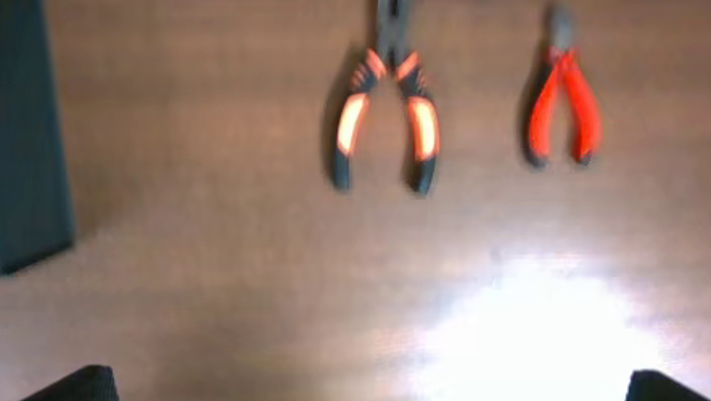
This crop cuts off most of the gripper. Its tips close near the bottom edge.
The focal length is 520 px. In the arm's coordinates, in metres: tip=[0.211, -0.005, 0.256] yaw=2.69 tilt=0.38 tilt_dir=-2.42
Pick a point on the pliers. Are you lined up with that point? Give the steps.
Pliers: at (394, 58)
Spot straight below the gripper: (312, 223)
Offset right in the image ≈ 0.054 m
Offset up in the image ≈ 0.109 m
Image right, in the arm's axes = (cos(yaw), sin(yaw)) = (cos(2.69), sin(2.69)) = (-0.900, 0.436)
Image up, in the arm's axes = (-sin(yaw), cos(yaw)) = (-0.436, -0.900)
Move = offset right * image right + offset up * image up = 0.054 * (-0.900, 0.436) + 0.109 * (-0.436, -0.900) = (-0.096, -0.075) m
Goal = tip + move = (0.211, -0.005) + (-0.096, -0.075) = (0.115, -0.080) m
Length of the move = sqrt((-0.096)^2 + (-0.075)^2) = 0.122 m
Lined up (within 0.02 m)? 0.122 >= 0.02, so no
